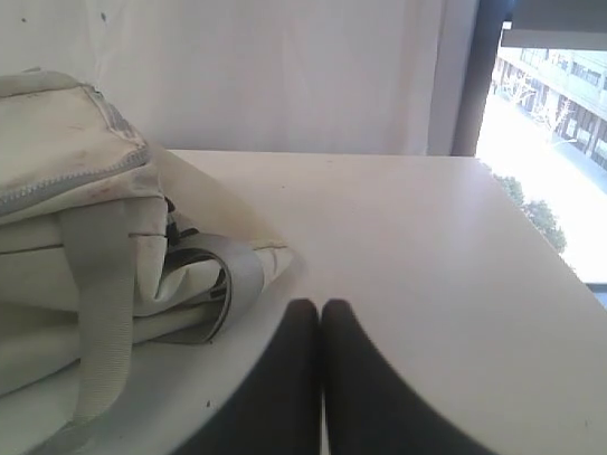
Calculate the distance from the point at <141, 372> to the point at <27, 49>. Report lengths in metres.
0.529 metres

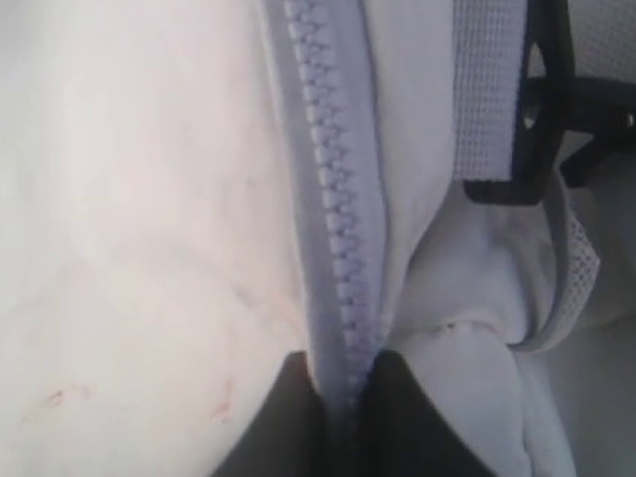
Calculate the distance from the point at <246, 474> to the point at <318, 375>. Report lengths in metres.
0.024 metres

